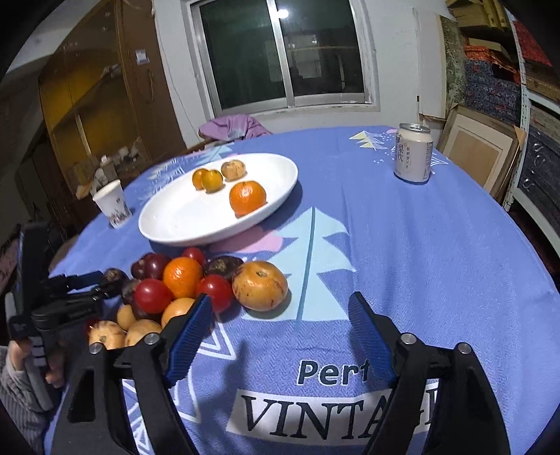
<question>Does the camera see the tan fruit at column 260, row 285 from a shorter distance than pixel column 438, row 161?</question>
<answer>yep</answer>
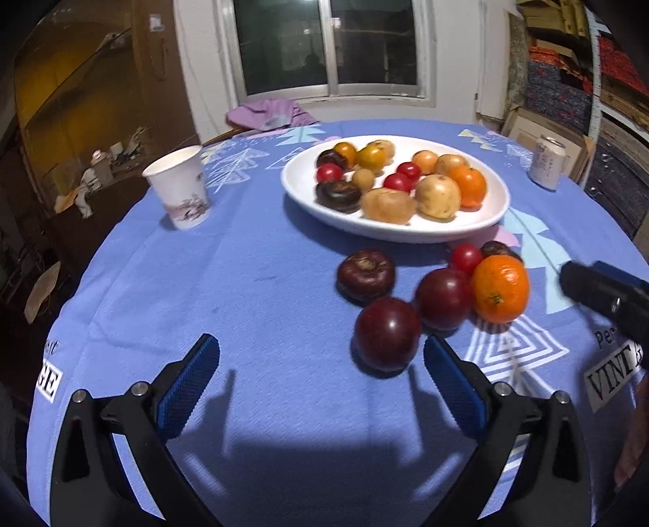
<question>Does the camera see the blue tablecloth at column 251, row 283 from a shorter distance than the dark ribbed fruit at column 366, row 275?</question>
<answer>nope</answer>
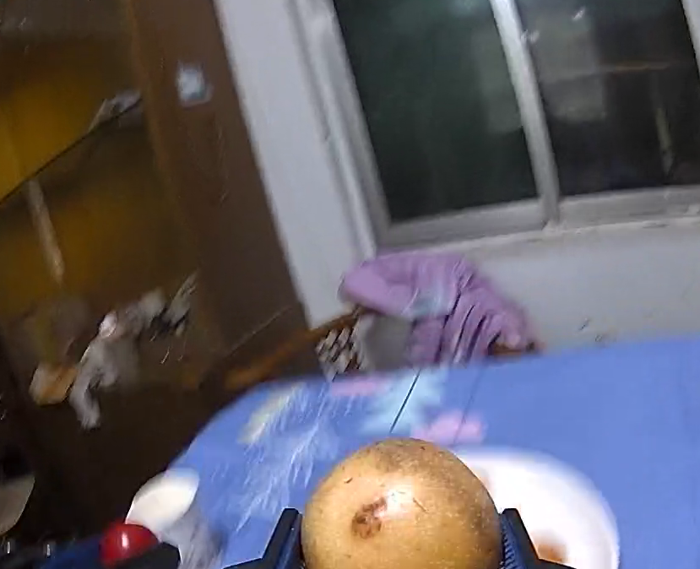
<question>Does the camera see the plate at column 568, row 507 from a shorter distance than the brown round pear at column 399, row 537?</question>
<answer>nope</answer>
